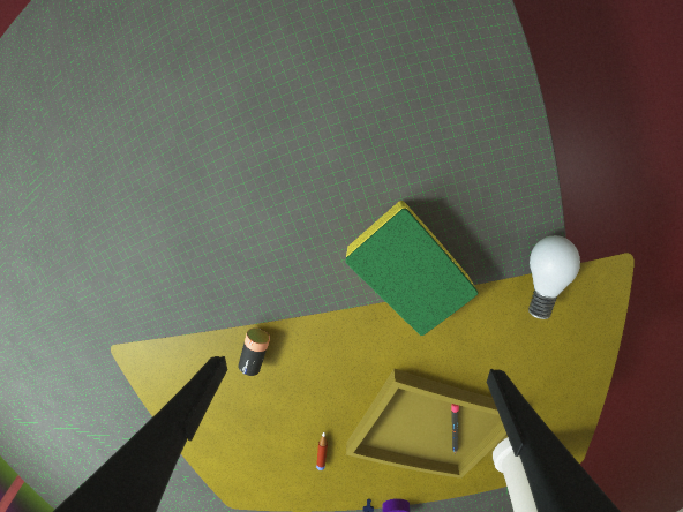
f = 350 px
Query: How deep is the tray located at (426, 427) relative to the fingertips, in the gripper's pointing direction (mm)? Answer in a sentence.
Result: Along where the gripper points, the separation between its tips and the tray located at (426, 427) is 230 millimetres.
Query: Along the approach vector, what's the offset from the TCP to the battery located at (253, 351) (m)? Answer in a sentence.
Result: The approach depth from the fingertips to the battery located at (253, 351) is about 0.204 metres.
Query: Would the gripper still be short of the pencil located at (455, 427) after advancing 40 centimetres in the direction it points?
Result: No
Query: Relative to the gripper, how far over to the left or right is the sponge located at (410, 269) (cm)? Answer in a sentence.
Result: The arm's lateral step to align the jaws with the sponge located at (410, 269) is 3.9 centimetres right.
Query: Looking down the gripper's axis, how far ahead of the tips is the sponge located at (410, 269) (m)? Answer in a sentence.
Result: The sponge located at (410, 269) lies ahead of the gripper tips, along the gripper axis, by 0.192 metres.
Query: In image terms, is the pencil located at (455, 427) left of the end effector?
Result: No
